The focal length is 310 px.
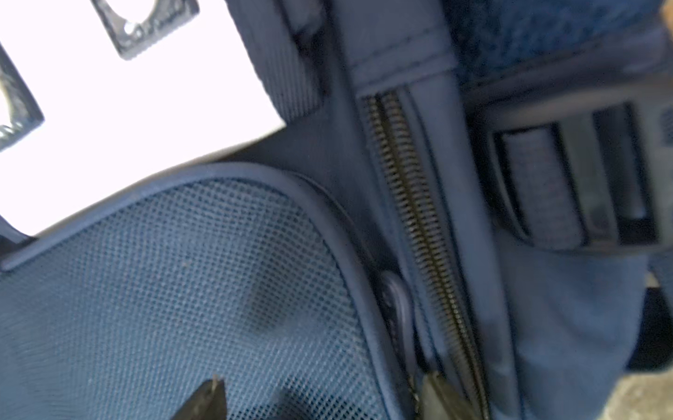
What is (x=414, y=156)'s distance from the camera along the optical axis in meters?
0.082

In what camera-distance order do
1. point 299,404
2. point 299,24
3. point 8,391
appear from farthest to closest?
point 8,391 > point 299,404 > point 299,24

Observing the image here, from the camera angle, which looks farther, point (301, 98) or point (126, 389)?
point (126, 389)

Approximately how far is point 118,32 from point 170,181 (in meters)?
0.040

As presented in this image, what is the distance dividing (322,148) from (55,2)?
8.4 centimetres

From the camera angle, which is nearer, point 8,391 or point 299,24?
point 299,24

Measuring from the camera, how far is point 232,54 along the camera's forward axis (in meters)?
0.081

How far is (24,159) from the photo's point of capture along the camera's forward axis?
102mm

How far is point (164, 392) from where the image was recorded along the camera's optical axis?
11.3 centimetres

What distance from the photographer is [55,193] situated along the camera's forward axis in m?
0.104

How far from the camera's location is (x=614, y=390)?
4.49 inches

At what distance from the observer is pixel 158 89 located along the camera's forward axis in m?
0.087

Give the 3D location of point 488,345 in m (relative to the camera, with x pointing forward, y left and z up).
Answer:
(0.091, -0.043, -0.036)

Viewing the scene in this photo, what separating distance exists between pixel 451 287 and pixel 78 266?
130mm

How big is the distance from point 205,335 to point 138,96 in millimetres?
74

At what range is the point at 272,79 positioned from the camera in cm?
8.3

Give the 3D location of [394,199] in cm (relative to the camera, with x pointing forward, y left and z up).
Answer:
(8.5, -1.5, 0.3)
